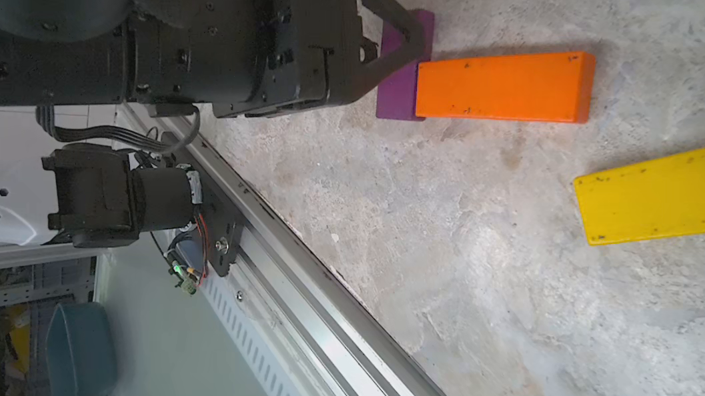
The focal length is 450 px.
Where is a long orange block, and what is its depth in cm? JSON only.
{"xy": [516, 86], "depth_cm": 21.8}
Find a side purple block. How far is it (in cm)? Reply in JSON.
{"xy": [395, 92], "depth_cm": 27.4}
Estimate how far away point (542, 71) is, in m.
0.21
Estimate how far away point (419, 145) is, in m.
0.28
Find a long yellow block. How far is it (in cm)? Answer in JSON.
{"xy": [693, 192], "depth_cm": 16.8}
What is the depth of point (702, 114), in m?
0.18
